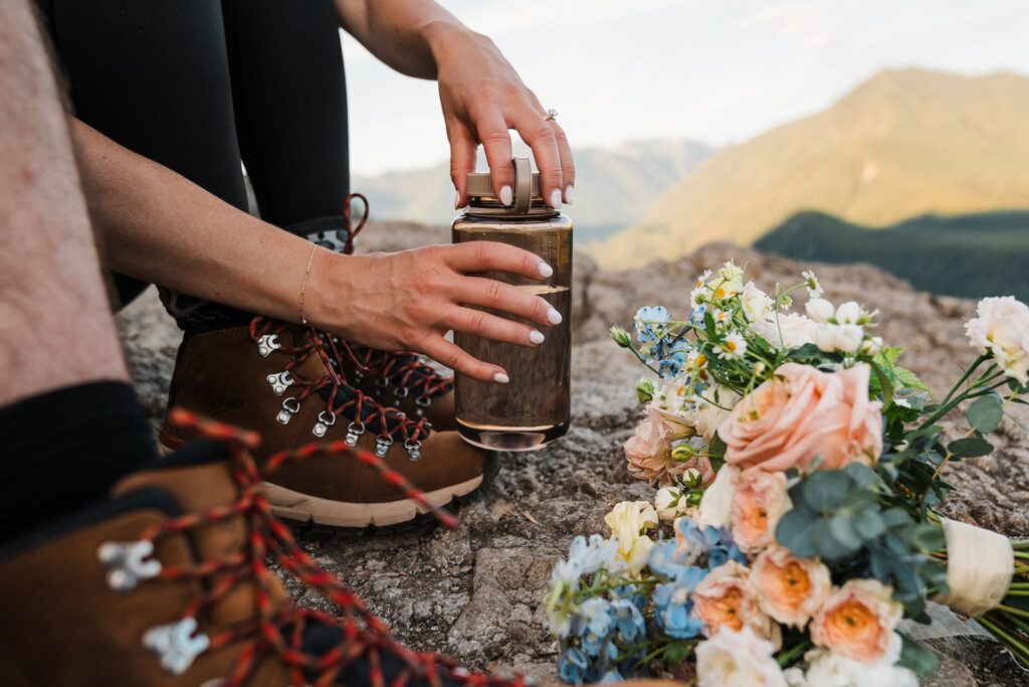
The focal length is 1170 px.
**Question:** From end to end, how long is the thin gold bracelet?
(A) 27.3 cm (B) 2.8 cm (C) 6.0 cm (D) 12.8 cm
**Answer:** C

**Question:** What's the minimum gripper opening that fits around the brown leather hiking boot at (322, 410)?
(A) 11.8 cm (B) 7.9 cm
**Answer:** A

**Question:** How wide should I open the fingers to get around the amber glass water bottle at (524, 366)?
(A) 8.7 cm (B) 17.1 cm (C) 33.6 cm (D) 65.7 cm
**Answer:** A

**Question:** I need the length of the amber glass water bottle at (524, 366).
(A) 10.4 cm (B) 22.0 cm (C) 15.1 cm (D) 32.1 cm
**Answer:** B

